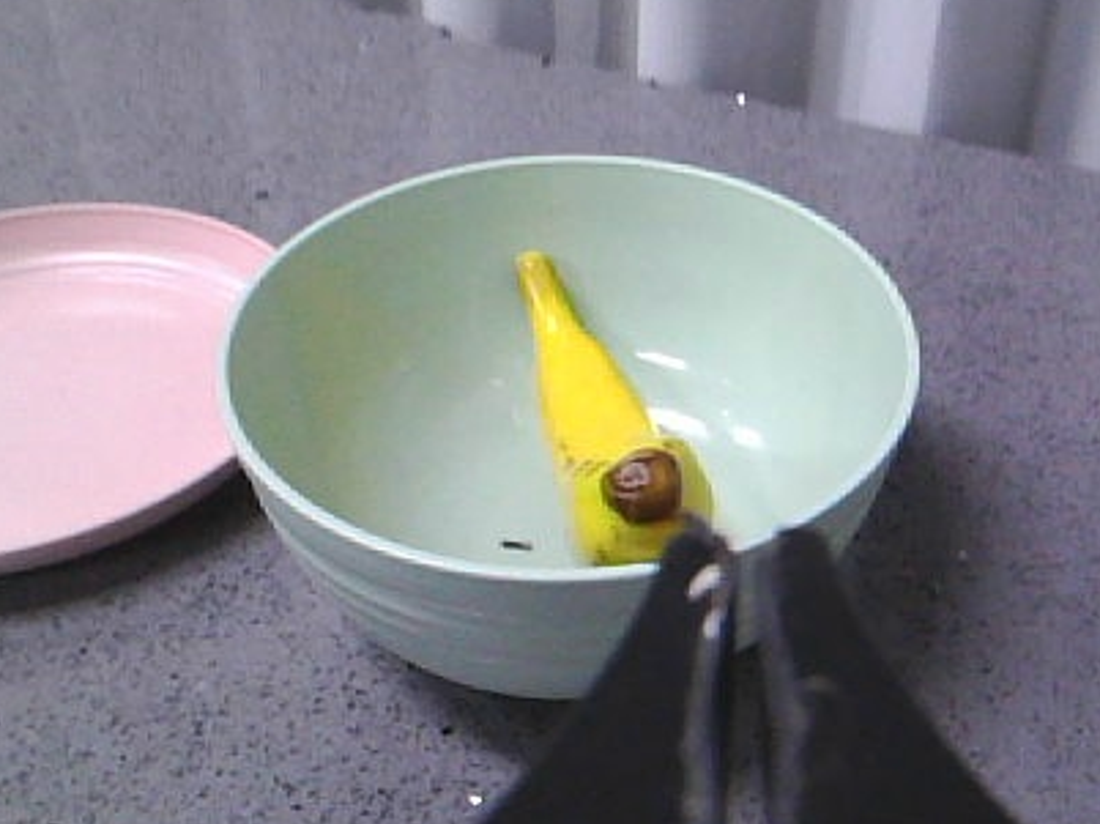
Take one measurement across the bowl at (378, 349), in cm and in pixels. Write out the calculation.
Actual size ≈ 19.3 cm
Opposite edges: (287, 546), (847, 236)
Size in pixels = √((847 − 287)² + (546 − 236)²) = 640 px
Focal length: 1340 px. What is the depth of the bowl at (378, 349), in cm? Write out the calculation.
Distance = focal length × actual size ÷ size in pixels = 1340 × 19.3 ÷ 640 = 40.4 cm
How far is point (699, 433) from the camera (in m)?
0.463
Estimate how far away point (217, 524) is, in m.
0.440
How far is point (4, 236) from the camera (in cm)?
53.6
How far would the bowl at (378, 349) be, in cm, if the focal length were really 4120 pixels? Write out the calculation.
Distance = focal length × actual size ÷ size in pixels = 4120 × 19.3 ÷ 640 = 124.2 cm
